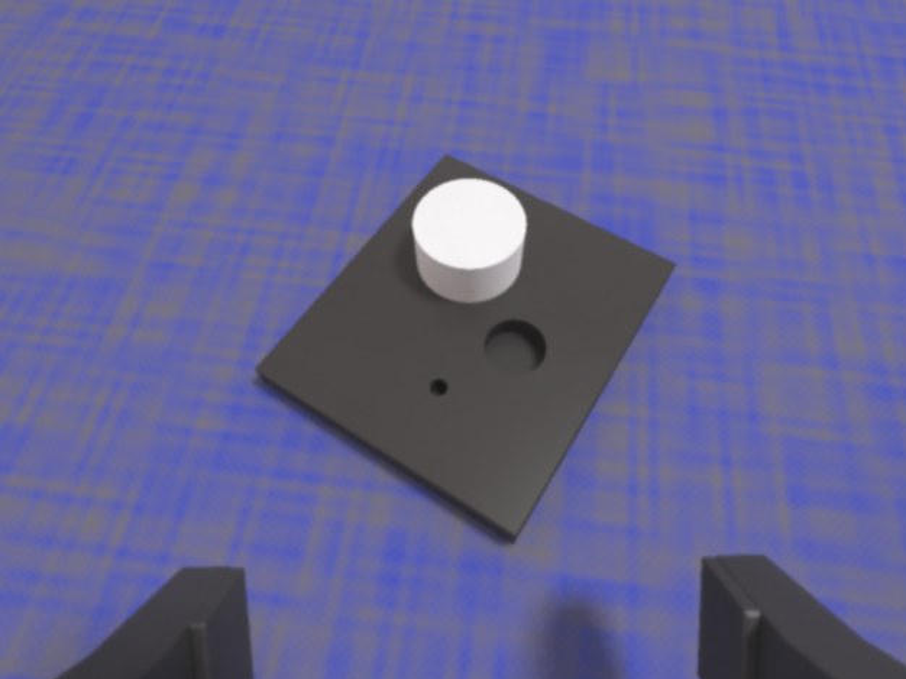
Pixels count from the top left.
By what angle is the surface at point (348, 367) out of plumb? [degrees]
90
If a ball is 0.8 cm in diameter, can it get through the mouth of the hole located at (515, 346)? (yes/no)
Yes
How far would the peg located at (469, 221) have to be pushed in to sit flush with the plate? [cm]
1.6
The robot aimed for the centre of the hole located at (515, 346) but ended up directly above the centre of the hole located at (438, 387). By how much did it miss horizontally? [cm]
2.3
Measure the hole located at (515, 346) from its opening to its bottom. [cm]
0.7
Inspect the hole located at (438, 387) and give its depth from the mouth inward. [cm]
0.7
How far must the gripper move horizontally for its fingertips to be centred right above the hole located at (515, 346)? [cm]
7.0
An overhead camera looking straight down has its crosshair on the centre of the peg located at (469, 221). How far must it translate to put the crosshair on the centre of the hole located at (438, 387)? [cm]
4.1
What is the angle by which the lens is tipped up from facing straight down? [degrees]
28
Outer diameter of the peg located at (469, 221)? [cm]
3.0
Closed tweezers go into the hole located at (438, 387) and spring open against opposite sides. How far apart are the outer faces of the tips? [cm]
0.5
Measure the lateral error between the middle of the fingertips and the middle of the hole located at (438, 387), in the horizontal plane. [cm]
5.8
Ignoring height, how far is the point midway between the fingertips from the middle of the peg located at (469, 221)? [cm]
9.8
